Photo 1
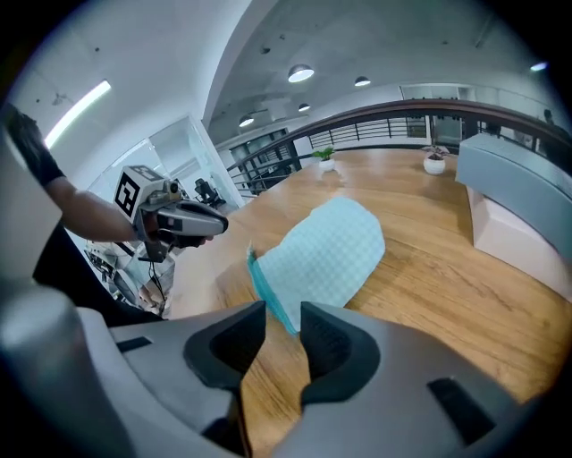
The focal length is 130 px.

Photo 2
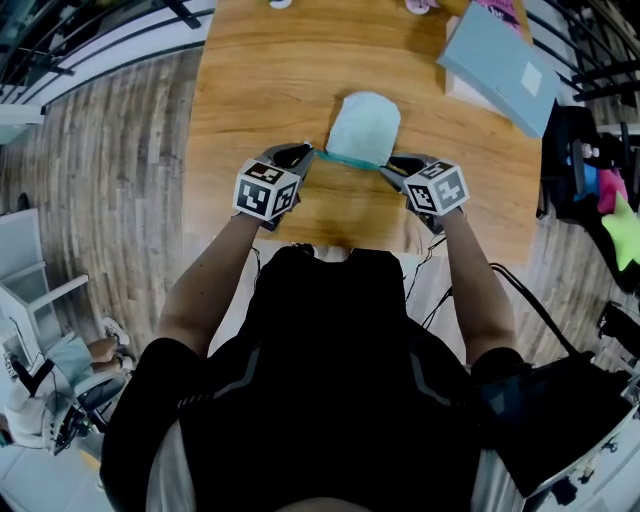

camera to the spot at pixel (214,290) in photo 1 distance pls 9.0 inches
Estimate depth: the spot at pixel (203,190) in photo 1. 148.9 inches
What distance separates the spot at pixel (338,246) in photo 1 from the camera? 6.1 inches
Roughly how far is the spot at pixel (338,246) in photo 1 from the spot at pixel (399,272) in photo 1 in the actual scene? 3.4 inches
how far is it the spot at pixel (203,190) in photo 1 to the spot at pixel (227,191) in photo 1 63.5 inches
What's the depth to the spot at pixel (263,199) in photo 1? 20.1 inches
